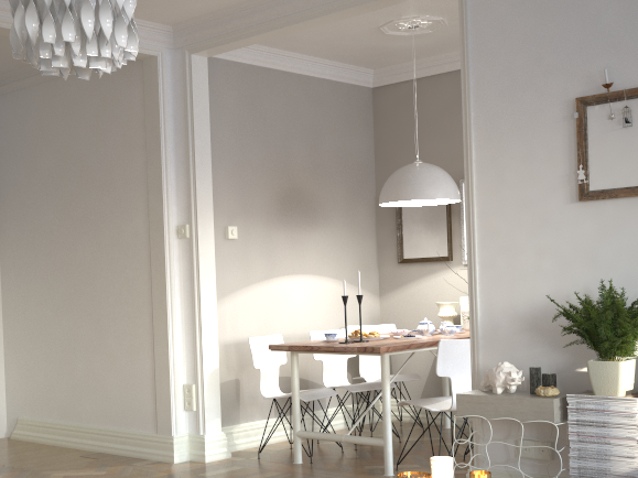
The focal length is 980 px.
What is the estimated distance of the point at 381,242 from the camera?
7.93m

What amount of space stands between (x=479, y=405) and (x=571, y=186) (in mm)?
1088

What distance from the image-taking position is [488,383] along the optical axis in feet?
15.2

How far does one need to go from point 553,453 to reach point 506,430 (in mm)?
260

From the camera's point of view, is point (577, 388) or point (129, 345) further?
point (129, 345)

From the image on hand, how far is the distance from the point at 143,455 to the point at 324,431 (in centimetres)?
129

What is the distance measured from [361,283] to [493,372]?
3.26 meters

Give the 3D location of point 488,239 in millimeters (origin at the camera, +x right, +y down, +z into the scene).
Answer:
(825, 7, 4888)

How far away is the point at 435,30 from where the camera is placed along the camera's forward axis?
6722mm

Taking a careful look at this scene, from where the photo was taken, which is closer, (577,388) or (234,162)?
(577,388)

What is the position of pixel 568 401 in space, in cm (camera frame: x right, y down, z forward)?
(108, 71, 433)

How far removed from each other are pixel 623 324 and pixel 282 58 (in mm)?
3699

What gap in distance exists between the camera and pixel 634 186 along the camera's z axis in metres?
4.43

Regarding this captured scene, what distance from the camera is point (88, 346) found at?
6.74 metres

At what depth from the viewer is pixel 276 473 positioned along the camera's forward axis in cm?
573

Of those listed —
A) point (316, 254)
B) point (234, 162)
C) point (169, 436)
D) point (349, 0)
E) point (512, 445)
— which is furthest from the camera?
point (316, 254)

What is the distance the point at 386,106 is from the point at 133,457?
11.3 ft

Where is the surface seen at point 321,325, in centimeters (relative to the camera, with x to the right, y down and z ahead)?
(2, 65, 736)

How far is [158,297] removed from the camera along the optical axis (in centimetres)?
625

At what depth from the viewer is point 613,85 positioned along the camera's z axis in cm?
451

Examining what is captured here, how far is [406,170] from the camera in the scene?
6418 millimetres

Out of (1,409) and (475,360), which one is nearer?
(475,360)

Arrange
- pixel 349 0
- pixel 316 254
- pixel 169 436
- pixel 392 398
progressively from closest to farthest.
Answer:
pixel 349 0
pixel 169 436
pixel 316 254
pixel 392 398
